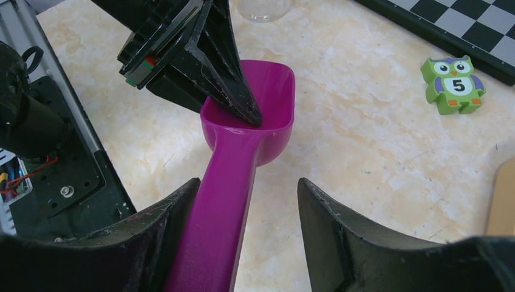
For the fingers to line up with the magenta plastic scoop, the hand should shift 2mm to the left.
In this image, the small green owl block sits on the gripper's right.
